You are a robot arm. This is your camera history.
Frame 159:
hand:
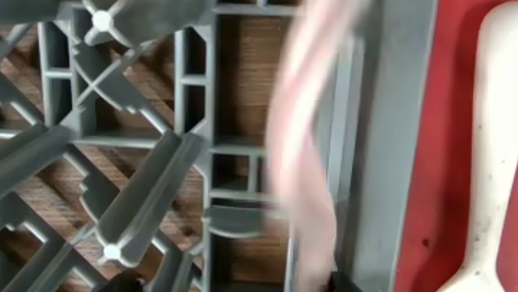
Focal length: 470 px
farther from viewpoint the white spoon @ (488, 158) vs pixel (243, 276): pixel (243, 276)
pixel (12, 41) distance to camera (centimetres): 17.2
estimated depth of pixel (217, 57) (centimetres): 17.3
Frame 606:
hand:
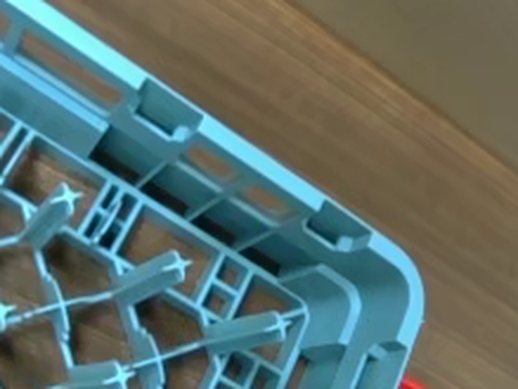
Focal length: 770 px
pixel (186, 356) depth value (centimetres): 39.6
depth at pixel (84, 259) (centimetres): 38.7
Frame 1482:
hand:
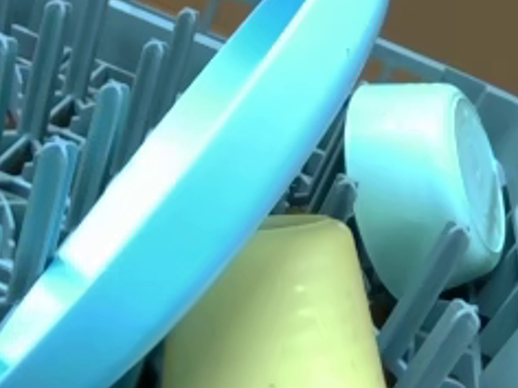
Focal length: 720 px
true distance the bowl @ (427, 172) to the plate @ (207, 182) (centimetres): 17.3
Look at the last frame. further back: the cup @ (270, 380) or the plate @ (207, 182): cup
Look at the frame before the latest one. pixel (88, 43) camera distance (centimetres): 32.3
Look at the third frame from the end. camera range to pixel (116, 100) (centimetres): 16.0
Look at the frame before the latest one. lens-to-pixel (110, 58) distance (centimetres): 32.5
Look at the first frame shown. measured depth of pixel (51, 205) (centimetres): 20.7
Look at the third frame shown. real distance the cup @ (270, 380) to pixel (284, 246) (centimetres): 3.9
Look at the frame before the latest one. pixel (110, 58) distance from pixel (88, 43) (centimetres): 1.0
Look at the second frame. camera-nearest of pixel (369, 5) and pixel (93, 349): pixel (93, 349)
